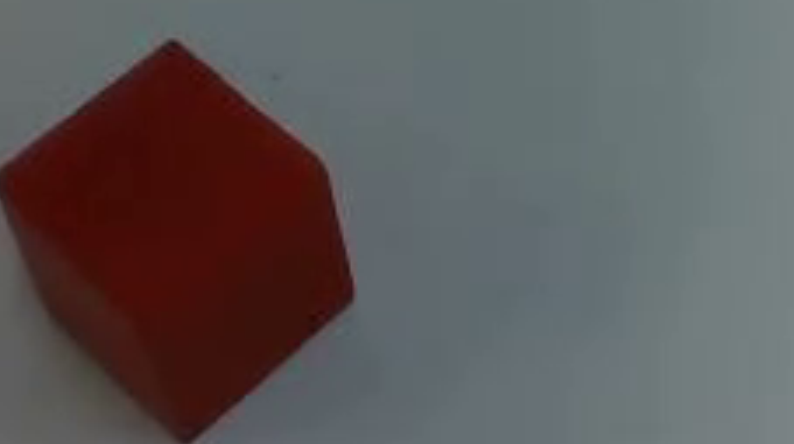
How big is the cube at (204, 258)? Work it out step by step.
Real size ~ 6.8 cm
Edges: (74, 112), (290, 355)
Size in the image = sqrt((290 - 74)**2 + (355 - 112)**2) = 325 px
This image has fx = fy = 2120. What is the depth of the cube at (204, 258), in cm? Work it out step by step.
Distance from the camera = focal length * real size / size in the image = 2120 * 6.8 / 325 = 44.4 cm
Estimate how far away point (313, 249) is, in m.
0.431
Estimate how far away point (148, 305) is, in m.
0.402
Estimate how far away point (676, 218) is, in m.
0.465
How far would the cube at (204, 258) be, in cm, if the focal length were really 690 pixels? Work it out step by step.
Distance from the camera = focal length * real size / size in the image = 690 * 6.8 / 325 = 14.4 cm
